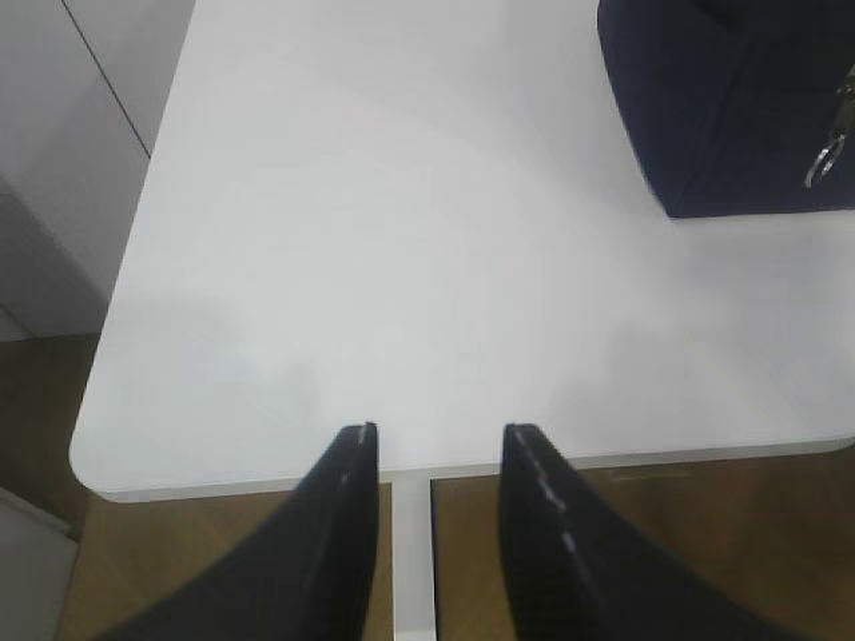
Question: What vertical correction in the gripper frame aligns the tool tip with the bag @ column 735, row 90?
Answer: up by 5.1 centimeters

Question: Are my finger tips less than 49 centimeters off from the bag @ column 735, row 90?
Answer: yes

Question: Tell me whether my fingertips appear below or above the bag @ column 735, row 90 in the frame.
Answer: below

